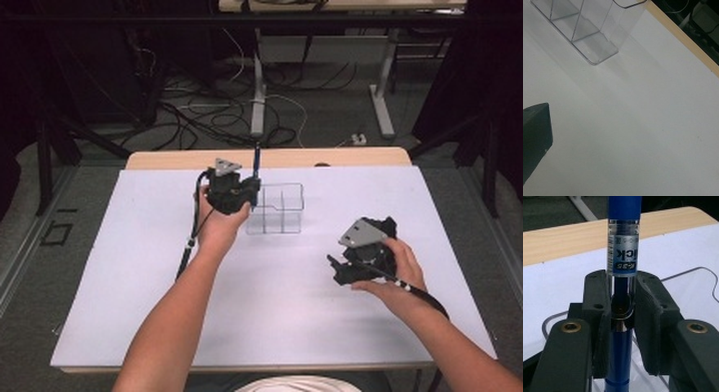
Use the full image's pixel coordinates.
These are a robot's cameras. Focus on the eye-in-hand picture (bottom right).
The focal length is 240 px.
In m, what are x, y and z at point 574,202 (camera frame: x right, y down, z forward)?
(-0.320, -0.634, 1.634)

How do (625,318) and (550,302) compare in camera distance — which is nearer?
(625,318)

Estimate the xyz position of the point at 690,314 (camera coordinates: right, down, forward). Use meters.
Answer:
(0.080, 0.024, 0.287)

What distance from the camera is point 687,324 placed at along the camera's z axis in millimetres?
78

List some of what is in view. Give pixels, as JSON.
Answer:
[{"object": "upright blue pen", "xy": [623, 223]}]

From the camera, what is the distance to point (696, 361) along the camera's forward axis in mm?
63

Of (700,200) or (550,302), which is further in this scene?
(700,200)

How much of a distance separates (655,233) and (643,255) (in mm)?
108

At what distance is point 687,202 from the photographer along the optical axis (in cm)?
108.0

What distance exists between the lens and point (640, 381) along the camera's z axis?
0.703 feet

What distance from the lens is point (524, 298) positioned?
254 millimetres

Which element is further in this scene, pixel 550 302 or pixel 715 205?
pixel 715 205

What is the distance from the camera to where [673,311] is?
0.083m

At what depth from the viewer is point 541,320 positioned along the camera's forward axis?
0.241 metres

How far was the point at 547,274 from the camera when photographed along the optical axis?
0.284 metres

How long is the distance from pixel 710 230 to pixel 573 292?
29.2 cm

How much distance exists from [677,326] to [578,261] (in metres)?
0.250

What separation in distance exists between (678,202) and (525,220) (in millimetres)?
898
